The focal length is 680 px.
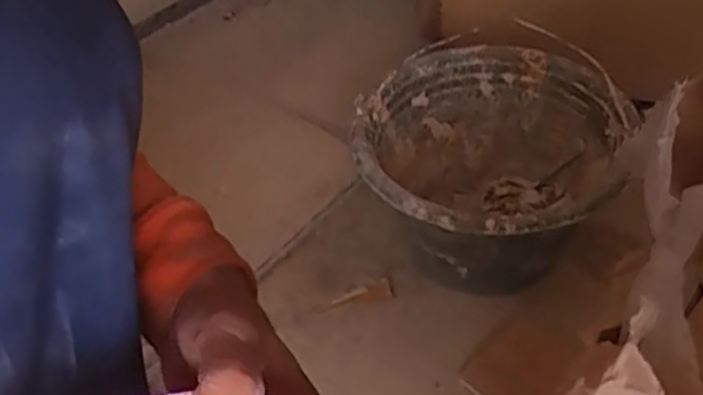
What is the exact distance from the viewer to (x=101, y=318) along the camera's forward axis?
0.999ft

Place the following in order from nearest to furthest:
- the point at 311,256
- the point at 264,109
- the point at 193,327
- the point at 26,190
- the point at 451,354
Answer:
the point at 26,190, the point at 193,327, the point at 451,354, the point at 311,256, the point at 264,109

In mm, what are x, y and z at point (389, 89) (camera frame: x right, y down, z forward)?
(38, -108, 679)

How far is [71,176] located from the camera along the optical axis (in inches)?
9.93

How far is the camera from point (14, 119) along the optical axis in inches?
8.48

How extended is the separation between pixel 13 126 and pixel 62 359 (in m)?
0.153

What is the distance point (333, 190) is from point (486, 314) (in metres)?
0.241

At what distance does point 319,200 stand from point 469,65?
0.231 m

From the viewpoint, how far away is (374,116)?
661 mm

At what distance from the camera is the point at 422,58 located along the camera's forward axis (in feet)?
2.303

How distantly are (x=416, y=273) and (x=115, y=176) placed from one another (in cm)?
47.5

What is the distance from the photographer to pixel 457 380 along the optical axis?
0.602 metres

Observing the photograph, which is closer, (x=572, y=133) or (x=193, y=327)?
(x=193, y=327)

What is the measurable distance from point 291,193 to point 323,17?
1.433 feet

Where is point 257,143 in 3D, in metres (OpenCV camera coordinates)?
(-0.127, -0.073, 0.924)

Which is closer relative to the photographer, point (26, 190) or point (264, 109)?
point (26, 190)

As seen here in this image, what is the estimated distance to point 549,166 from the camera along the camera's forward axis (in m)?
0.715

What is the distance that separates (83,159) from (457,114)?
54.0 centimetres

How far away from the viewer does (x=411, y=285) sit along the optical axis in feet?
2.287

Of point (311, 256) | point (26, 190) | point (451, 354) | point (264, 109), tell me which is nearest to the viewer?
point (26, 190)

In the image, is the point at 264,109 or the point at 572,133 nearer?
the point at 572,133

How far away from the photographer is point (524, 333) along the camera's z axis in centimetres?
60.7

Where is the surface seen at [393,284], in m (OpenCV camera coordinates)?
(0.043, 0.089, 0.697)
